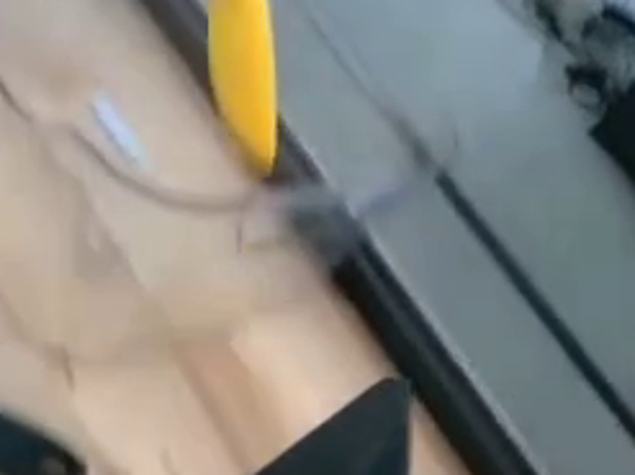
Q1. From the viewpoint of this shot, is the point at x=546, y=278 under 100 centimeters away? Write 1 for yes and 0 for no.
A1. 0

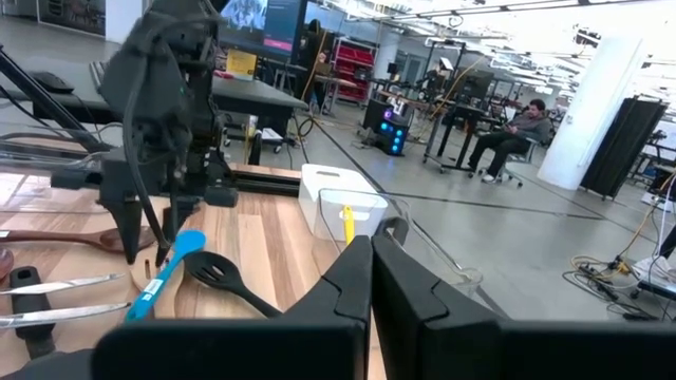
Q2. From the viewpoint of this shot, is the point at x=129, y=144 under 42 centimeters away? Write 1 for yes and 0 for no.
A2. 1

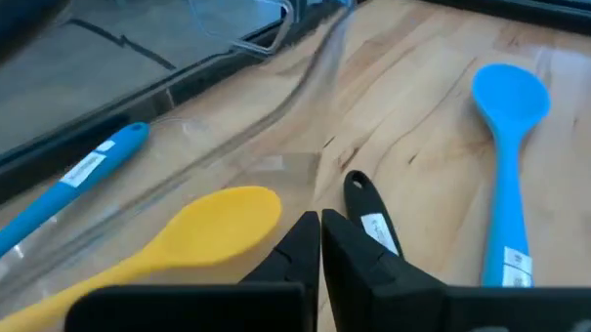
Q3. From the viewpoint of this shot, is the point at x=410, y=258 under 10 centimeters away? Write 1 for yes and 0 for no.
A3. 0

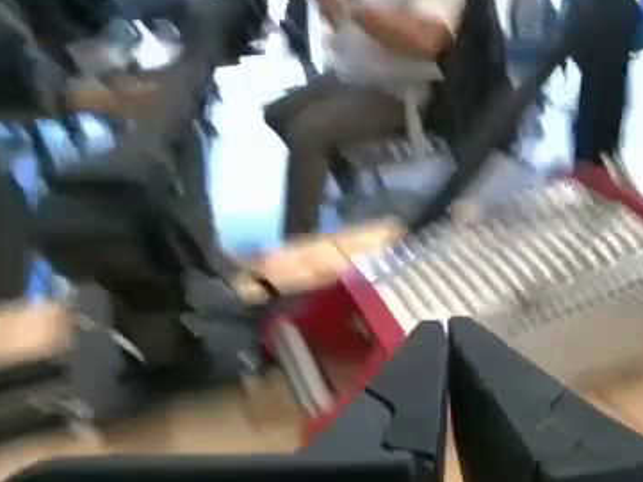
Q4. From the viewpoint of this shot, is the point at x=91, y=402 under 100 centimeters away? Write 1 for yes and 0 for no.
A4. 1

